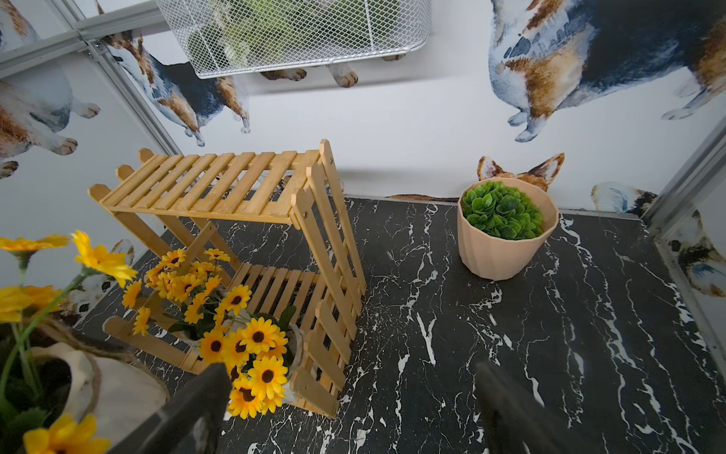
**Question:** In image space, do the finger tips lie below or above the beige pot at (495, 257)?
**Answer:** below

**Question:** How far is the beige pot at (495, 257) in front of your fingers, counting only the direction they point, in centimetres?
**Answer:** 27.2

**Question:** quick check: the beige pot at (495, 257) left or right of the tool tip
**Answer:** right

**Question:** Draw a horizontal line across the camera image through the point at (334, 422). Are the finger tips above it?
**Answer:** yes

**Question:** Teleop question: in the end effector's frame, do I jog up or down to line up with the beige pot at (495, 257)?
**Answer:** down

